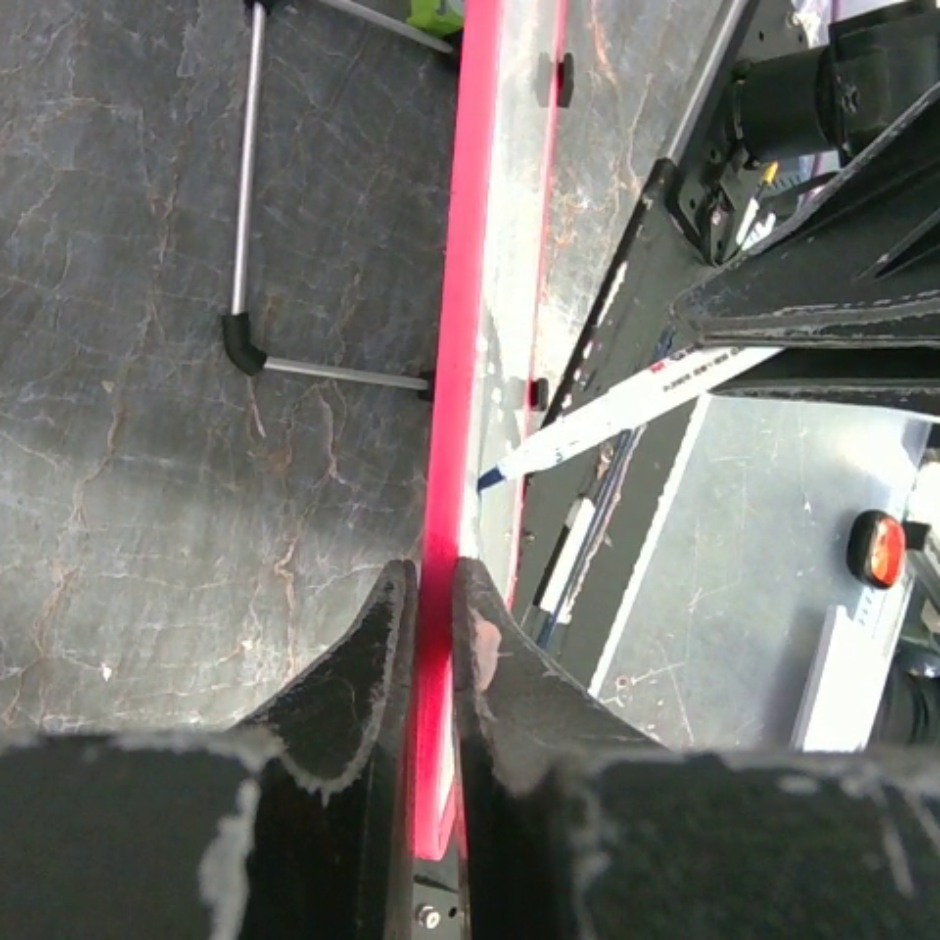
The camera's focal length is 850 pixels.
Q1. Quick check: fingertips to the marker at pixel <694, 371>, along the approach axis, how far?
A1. I'd say 4.8 cm.

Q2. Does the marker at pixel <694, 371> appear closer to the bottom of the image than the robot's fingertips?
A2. No.

